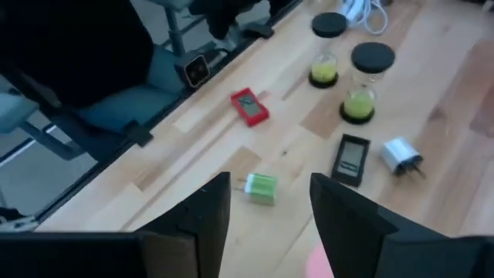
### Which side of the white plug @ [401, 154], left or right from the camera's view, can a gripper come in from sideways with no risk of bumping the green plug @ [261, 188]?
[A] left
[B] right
[B] right

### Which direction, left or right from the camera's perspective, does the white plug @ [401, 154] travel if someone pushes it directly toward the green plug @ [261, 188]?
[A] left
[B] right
[A] left

